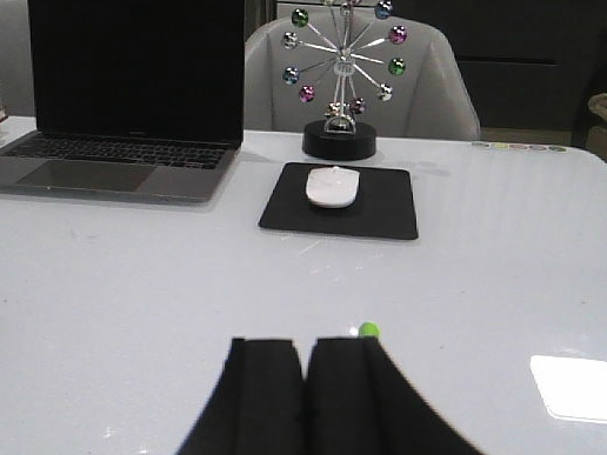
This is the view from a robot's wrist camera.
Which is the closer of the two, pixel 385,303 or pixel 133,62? It's pixel 385,303.
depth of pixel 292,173 Around 730 mm.
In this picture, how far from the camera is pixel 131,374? Estimated at 384 mm.
